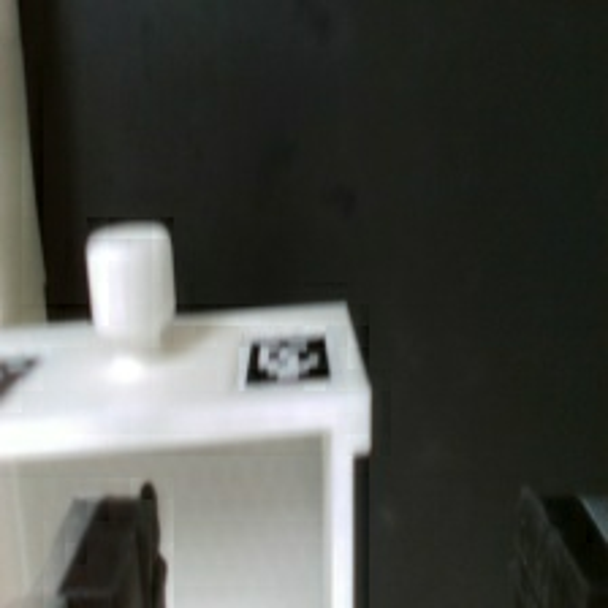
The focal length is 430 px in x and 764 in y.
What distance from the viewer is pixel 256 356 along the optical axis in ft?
0.358

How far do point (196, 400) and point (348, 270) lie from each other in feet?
0.329

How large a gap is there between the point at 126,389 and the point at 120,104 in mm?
95

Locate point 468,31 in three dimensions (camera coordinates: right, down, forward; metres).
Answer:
(0.064, -0.060, 0.171)

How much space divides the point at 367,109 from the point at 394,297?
0.046m

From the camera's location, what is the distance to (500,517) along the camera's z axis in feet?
0.666

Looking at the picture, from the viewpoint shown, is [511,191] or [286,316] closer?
[286,316]

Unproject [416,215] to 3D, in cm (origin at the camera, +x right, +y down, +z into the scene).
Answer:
(4.6, -2.0, 18.1)

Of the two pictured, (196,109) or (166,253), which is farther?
(196,109)

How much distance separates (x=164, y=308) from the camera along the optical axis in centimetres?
10.6

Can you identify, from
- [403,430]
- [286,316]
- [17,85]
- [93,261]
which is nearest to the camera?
[93,261]

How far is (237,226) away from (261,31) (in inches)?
1.76

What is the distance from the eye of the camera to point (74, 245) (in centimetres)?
17.6

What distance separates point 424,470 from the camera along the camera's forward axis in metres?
0.198

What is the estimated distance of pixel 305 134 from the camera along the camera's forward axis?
0.175 meters

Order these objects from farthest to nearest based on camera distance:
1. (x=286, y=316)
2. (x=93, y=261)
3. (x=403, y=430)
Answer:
(x=403, y=430)
(x=286, y=316)
(x=93, y=261)

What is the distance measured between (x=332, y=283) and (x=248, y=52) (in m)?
0.063

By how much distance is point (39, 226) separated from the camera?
174 millimetres

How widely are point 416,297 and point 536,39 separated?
0.244 feet

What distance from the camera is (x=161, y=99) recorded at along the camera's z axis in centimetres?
17.0

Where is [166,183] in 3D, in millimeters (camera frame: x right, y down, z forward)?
(-58, -27, 175)

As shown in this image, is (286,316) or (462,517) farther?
(462,517)

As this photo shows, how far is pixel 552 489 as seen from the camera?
0.202m
